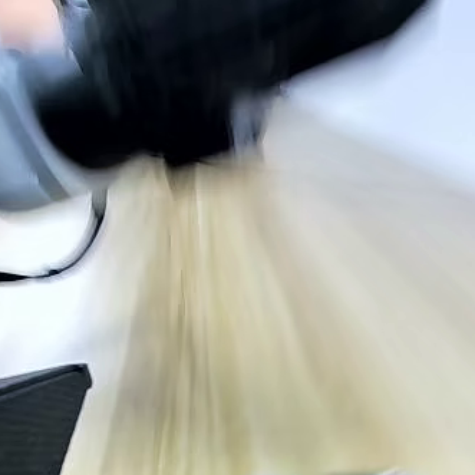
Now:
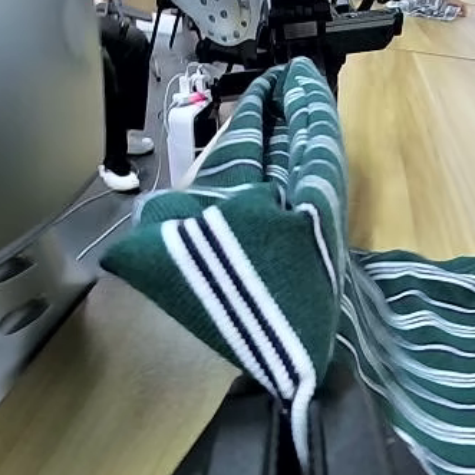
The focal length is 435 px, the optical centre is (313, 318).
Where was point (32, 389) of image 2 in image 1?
out of view
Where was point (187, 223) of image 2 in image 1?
moved
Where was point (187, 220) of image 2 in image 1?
moved
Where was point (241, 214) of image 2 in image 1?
moved
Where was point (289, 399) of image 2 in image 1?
moved
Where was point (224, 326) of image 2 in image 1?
moved
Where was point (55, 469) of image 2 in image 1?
out of view
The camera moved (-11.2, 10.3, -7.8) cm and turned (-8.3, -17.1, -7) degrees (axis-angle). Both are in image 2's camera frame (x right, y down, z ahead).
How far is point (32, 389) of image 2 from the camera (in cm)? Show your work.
Match in image 1: out of view, so can't triangulate
Depth: about 18.2 cm
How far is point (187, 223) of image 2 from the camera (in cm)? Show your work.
Match in image 1: it moved, so can't triangulate
Depth: about 6.8 cm
